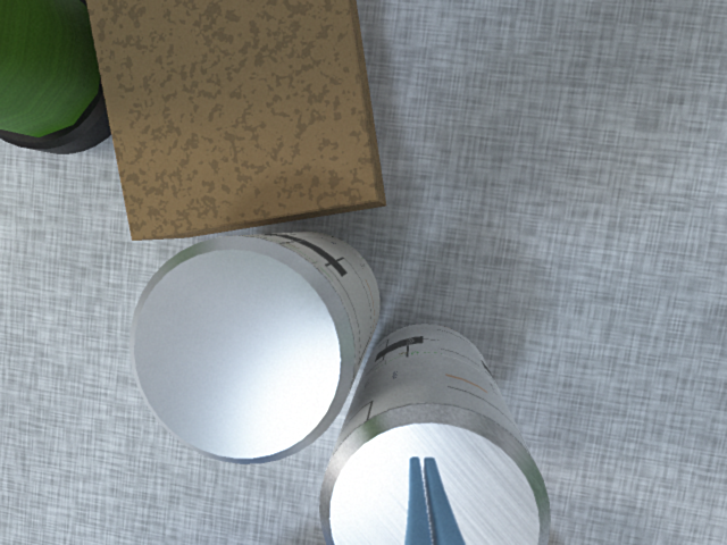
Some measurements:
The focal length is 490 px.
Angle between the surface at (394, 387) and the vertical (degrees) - 0°
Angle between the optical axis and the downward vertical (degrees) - 8°
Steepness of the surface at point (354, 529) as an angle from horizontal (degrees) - 0°
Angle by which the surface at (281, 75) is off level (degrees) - 0°
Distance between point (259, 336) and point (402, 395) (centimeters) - 4.7 cm
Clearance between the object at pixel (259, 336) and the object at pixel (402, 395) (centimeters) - 0.4 cm
